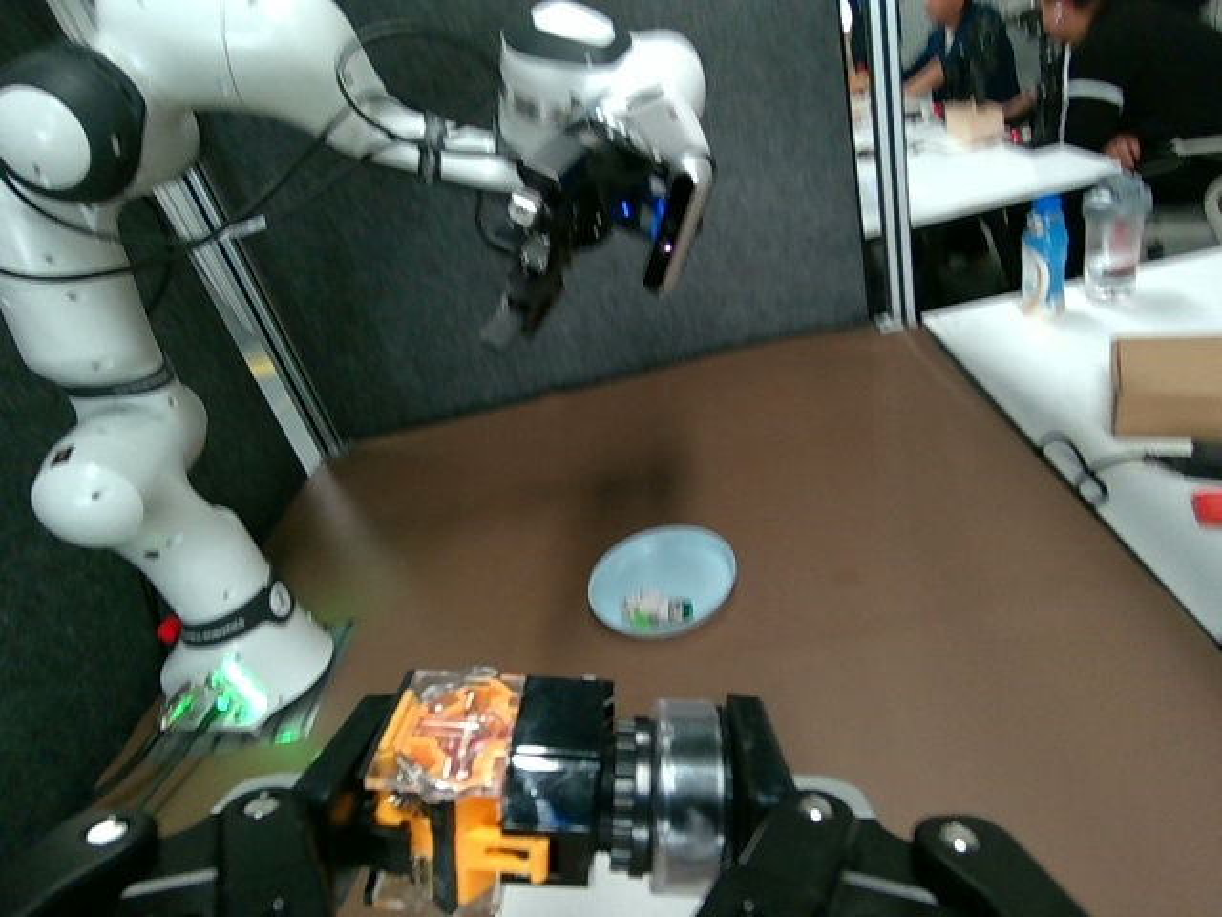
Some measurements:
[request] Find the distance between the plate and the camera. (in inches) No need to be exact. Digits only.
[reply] 36
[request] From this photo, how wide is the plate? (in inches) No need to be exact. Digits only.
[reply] 7
